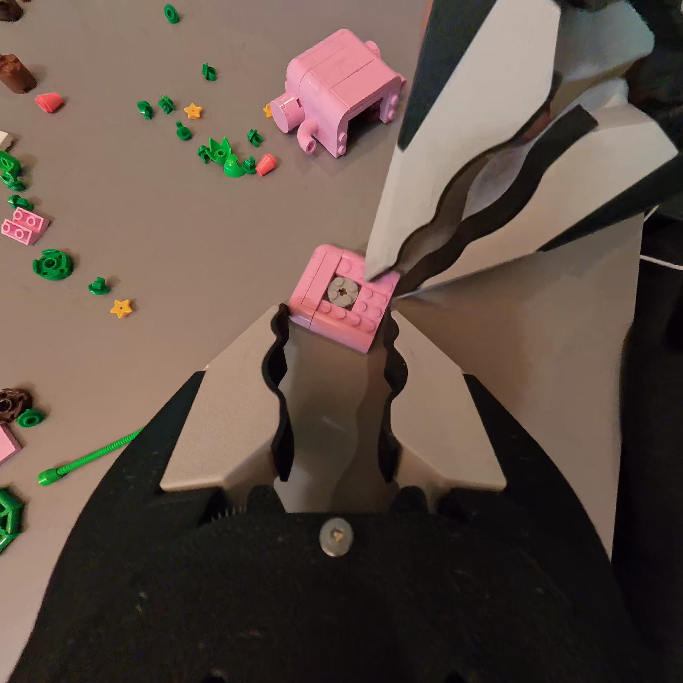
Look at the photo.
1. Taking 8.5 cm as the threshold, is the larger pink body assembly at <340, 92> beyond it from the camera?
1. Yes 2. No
1.
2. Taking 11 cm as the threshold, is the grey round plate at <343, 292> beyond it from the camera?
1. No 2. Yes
2.
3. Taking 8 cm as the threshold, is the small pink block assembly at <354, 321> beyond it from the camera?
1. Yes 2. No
1.
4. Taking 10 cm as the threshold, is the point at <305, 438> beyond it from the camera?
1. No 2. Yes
2.
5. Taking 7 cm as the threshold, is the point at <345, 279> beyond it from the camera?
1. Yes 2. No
1.
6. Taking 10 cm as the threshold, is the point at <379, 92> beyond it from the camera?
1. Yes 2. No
1.
